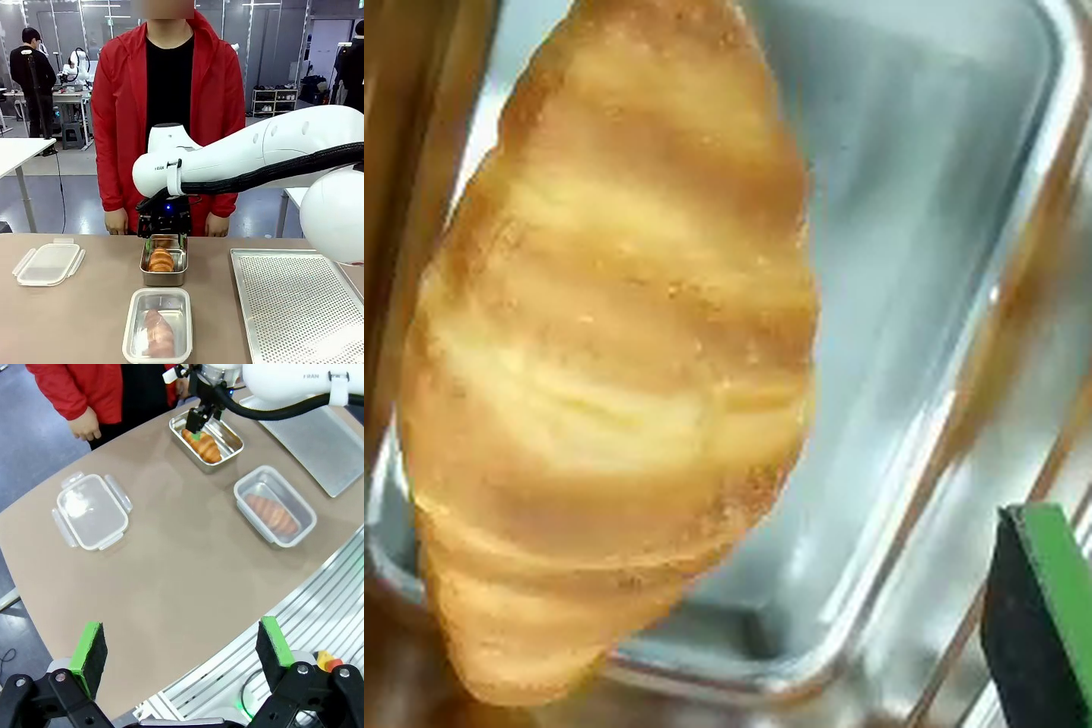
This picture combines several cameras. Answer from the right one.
width across the croissant at column 606, row 319 (inches) = 2.6
camera range to the croissant at column 606, row 319 (inches) = 6.6
